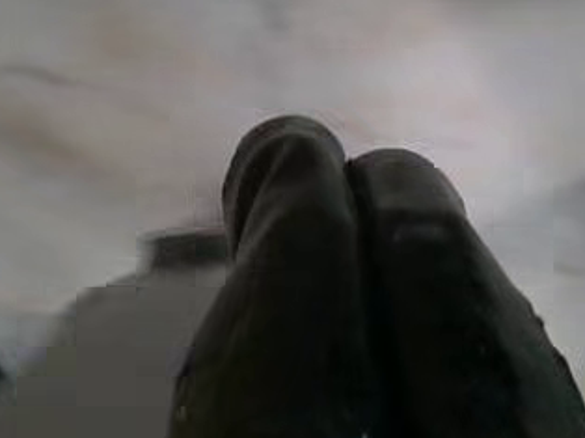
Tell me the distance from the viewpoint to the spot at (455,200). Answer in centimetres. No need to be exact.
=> 8 cm
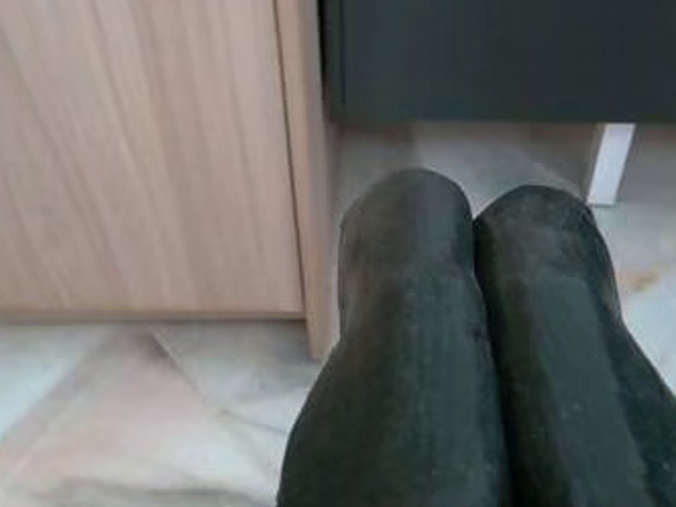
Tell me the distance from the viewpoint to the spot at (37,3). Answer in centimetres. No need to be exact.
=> 62 cm
